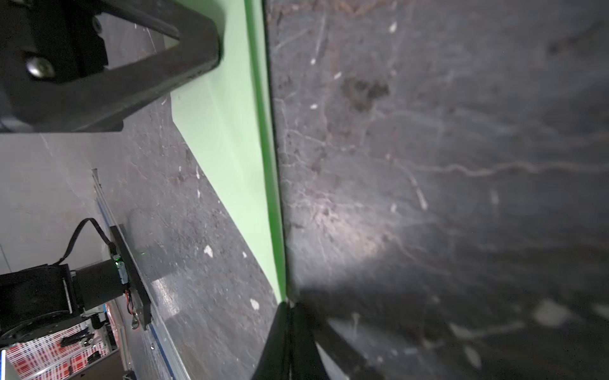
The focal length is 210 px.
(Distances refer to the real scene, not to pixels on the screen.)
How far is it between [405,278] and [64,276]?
0.47 meters

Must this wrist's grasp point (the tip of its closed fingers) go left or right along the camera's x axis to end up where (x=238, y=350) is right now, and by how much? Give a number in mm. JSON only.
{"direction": "left", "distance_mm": 35}

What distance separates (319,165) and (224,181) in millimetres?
63

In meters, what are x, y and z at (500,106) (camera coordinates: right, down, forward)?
(0.043, -0.016, 0.044)

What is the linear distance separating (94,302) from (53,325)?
4.7cm

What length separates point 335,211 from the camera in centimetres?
7.5

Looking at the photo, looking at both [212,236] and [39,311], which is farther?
[39,311]

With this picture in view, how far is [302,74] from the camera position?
0.242 ft

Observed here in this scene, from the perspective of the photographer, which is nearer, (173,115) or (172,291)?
(173,115)

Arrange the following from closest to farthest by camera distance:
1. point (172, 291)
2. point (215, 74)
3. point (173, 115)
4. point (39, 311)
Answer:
point (215, 74) < point (173, 115) < point (172, 291) < point (39, 311)

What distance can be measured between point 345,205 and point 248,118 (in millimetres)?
54

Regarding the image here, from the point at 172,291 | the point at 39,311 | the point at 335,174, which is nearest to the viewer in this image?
the point at 335,174

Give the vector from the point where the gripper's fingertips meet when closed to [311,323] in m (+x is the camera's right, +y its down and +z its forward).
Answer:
(0.009, 0.003, -0.002)

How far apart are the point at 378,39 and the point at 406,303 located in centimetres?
7.0

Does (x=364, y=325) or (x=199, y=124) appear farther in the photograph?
(x=199, y=124)

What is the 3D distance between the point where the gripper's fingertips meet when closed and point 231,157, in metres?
0.07

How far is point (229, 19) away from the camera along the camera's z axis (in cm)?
9.0

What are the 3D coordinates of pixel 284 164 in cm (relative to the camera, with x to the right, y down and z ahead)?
(-0.3, -1.0, 8.7)

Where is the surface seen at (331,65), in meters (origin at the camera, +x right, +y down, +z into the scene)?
(0.012, -0.036, 0.066)

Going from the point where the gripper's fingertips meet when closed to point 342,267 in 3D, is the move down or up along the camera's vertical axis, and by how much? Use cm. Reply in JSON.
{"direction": "up", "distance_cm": 2.4}

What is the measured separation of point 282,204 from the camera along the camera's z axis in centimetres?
9.1

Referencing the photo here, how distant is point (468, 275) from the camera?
0.05m

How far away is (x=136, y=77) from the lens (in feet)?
0.28

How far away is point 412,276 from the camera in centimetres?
6.1

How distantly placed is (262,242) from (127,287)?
385 millimetres

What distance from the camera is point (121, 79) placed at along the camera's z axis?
0.09 m

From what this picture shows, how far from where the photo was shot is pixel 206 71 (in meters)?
0.11
